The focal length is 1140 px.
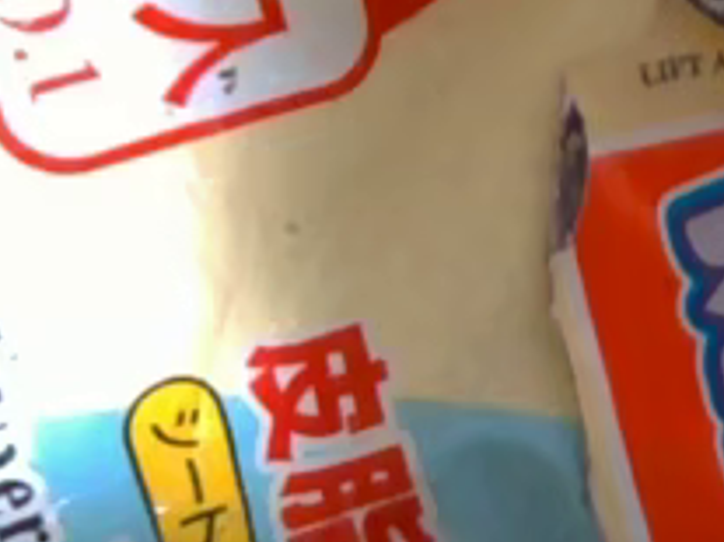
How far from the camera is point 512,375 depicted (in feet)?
0.222

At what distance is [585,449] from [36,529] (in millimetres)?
31

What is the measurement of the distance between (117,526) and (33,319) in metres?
0.012

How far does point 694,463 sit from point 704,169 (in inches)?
0.71

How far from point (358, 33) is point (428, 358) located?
0.062 feet

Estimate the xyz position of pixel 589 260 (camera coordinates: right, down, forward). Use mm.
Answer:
(14, -1, 67)

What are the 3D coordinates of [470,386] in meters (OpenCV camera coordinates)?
(0.007, 0.007, 0.067)

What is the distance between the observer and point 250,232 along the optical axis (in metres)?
0.067

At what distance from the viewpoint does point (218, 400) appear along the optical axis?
67mm

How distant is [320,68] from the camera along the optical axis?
6.6cm

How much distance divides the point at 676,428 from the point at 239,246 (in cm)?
2.8

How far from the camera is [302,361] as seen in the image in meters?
0.067

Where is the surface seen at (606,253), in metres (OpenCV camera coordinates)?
(0.015, -0.001, 0.066)

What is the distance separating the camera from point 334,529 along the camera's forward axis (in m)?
0.067

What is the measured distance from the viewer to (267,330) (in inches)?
2.62

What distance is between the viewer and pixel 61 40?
0.066 meters

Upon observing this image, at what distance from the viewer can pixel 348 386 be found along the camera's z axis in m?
0.067
